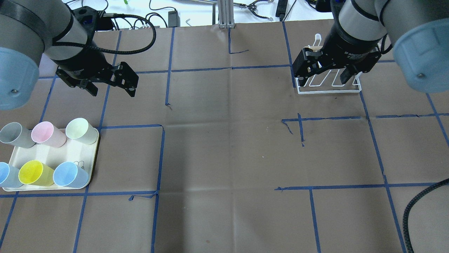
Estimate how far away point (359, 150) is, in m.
0.82
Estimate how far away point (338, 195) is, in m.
0.77
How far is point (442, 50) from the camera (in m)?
0.21
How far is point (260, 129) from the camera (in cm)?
86.8
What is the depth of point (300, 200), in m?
0.76
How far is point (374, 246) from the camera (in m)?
0.70
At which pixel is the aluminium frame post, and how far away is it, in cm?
(225, 7), 97.5 cm
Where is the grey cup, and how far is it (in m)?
(12, 133), 0.863 m
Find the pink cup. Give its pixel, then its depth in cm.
(44, 132), 86.1 cm
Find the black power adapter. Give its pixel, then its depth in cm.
(174, 20), 119.4 cm
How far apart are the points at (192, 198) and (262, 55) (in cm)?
61.7
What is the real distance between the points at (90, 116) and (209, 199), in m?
0.56
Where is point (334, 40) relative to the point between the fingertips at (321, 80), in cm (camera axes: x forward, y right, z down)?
-14.5, -3.5, -3.8
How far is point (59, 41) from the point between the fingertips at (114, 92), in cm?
21.3
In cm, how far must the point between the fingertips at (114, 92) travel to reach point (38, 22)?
27.5
